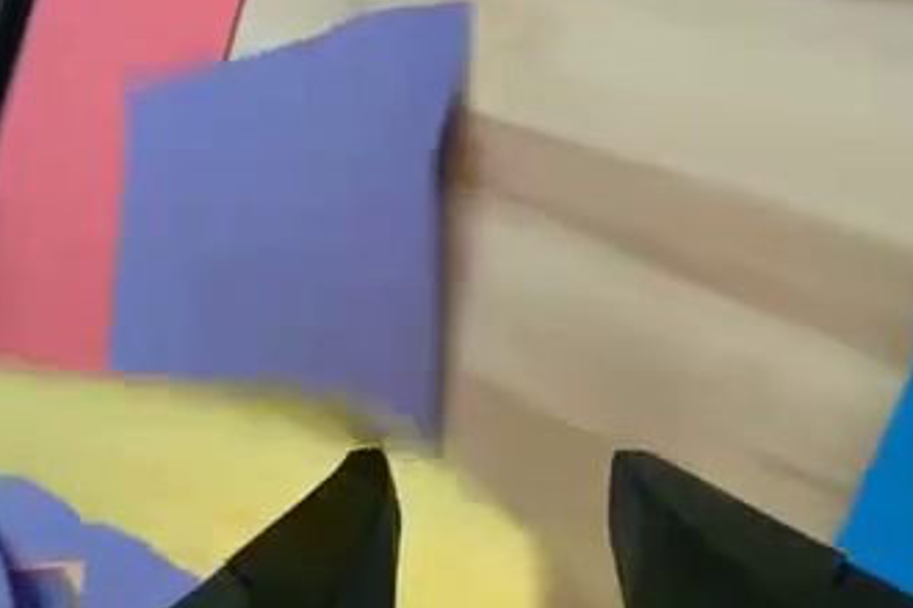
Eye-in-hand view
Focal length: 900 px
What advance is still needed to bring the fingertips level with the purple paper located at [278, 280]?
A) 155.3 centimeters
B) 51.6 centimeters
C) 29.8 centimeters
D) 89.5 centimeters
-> C) 29.8 centimeters
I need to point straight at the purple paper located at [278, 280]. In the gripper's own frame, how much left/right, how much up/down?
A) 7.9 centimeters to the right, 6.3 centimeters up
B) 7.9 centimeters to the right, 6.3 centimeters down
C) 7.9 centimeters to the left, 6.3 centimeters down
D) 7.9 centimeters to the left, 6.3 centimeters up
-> C) 7.9 centimeters to the left, 6.3 centimeters down
